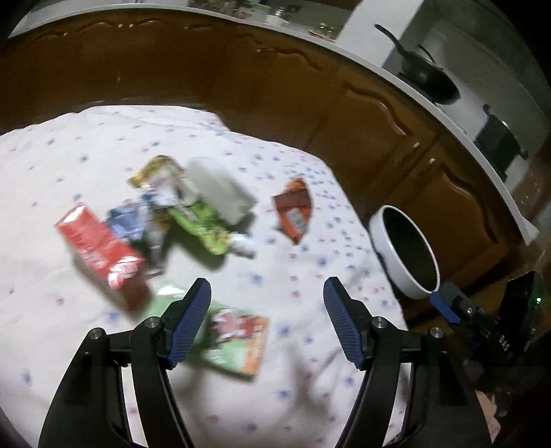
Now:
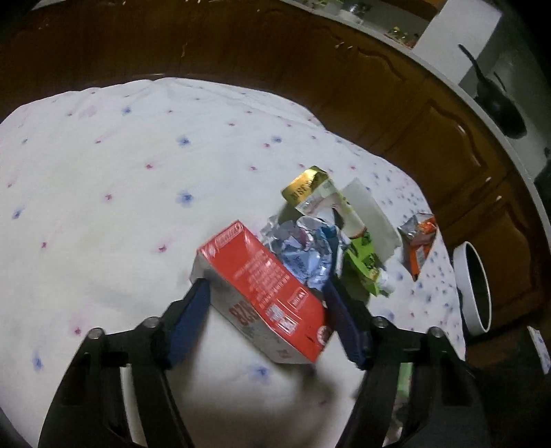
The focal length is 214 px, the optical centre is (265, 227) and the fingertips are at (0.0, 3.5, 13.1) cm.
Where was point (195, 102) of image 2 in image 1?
[99, 127]
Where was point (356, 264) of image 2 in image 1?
[185, 224]
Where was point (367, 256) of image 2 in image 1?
[205, 219]
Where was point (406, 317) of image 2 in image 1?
[284, 280]
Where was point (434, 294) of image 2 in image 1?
[331, 257]
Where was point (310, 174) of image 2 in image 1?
[153, 162]
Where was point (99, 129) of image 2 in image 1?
[31, 158]
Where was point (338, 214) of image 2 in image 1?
[179, 188]
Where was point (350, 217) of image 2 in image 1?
[186, 188]
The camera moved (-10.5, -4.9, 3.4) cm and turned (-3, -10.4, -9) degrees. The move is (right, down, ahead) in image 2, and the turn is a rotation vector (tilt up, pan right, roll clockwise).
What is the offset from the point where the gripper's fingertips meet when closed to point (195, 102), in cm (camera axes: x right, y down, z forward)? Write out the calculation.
Same point in image 1: (99, 127)
Lens distortion: too large to triangulate
Depth: about 23.9 cm
Right of the camera: about -9.3 cm
Down from the camera: about -16.6 cm
Offset = (right, down, depth) - fingertips = (-9.3, -16.6, 23.9) - (0.0, 3.5, 13.1) = (-9.3, -20.1, 10.8) cm
If I closed now, would that point be between the fingertips? no
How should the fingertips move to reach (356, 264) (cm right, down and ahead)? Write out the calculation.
Same point in image 1: (185, 224)
Lens distortion: too large to triangulate
Depth: about 15.2 cm
Right of the camera: about 7.0 cm
Down from the camera: about 2.9 cm
Offset = (right, down, depth) - fingertips = (7.0, 2.9, 15.2) - (0.0, 3.5, 13.1) = (7.0, -0.6, 2.1) cm
If I closed now, would that point be between the fingertips? no
